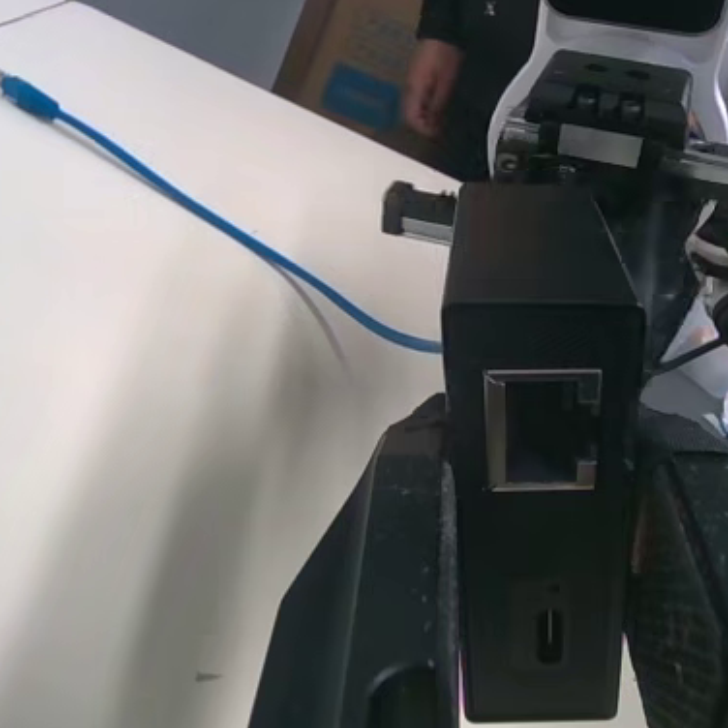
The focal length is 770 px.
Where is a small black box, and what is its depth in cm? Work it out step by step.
Location: (541, 316)
Opposite edges: (450, 452), (632, 452)
Apparent size = 632 − 450 = 182 px
Actual size ≈ 1.9 cm
Distance = focal length × actual size / apparent size = 770 × 1.9 / 182 = 8.0 cm
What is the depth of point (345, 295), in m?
0.391
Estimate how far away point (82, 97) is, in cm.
42.0
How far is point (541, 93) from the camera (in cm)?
15.9
